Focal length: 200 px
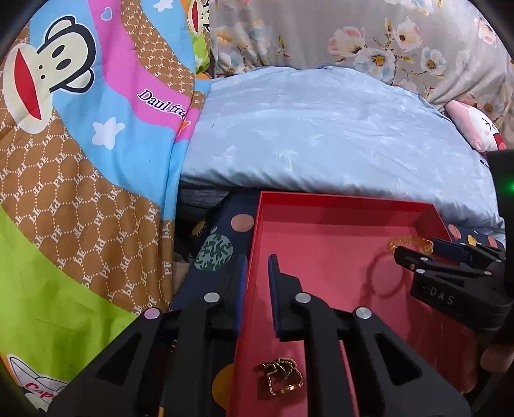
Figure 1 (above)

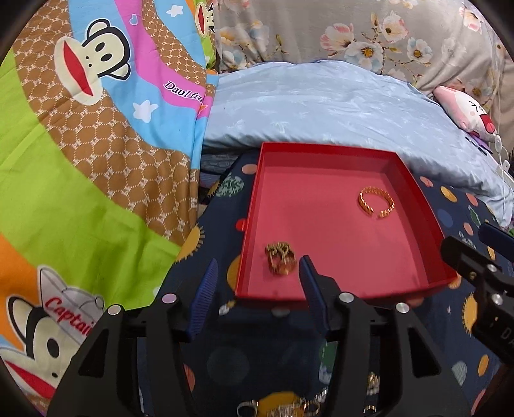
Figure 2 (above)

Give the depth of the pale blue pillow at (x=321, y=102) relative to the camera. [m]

0.45 m

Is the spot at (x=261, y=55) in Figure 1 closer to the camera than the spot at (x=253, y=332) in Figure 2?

no

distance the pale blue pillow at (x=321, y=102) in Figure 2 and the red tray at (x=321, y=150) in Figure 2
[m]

0.25 m

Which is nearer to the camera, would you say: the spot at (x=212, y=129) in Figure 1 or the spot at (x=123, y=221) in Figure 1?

the spot at (x=123, y=221) in Figure 1

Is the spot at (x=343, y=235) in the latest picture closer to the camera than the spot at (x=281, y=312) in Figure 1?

no

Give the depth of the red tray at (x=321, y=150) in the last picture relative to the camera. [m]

0.30 m

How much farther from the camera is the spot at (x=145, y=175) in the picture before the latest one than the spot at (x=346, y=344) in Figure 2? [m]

0.19 m

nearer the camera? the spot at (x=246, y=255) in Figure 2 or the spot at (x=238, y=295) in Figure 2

the spot at (x=238, y=295) in Figure 2

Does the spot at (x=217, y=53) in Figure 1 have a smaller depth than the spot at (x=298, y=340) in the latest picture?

no

